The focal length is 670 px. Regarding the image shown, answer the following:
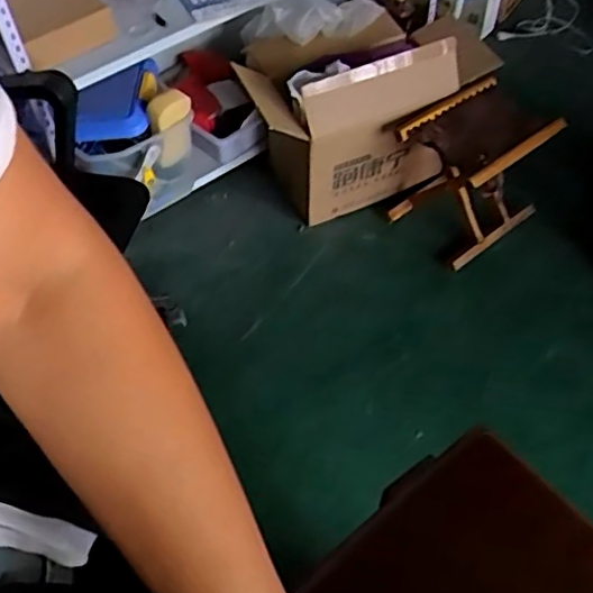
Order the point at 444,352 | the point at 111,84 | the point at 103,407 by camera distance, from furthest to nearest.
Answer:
1. the point at 444,352
2. the point at 111,84
3. the point at 103,407

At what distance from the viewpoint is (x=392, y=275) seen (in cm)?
175.3

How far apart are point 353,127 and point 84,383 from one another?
1417 mm

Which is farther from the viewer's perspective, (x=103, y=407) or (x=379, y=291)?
(x=379, y=291)

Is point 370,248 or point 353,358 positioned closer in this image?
point 353,358

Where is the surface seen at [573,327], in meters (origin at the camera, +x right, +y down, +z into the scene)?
(0.725, 0.081, 1.762)

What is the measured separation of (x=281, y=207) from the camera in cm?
179.2

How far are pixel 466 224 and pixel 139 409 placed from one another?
5.329 ft

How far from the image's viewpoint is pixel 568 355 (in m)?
1.72

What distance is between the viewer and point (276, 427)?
1.42m

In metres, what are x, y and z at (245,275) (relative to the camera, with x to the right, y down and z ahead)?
(-0.128, -0.052, 1.671)

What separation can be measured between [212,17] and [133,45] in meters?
0.18

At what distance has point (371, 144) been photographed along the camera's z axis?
5.524ft

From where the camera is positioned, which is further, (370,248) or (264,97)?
(370,248)

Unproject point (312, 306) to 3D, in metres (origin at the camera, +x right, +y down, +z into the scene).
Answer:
(0.040, 0.023, 1.642)

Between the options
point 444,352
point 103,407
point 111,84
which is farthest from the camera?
point 444,352

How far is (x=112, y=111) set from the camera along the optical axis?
4.767 feet

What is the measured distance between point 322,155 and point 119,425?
4.704 ft

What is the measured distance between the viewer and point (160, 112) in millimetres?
1463

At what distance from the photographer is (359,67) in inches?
59.08

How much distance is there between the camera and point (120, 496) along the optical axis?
11.45 inches

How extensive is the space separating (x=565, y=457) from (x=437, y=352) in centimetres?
37.0

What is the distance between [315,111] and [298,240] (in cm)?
35.7
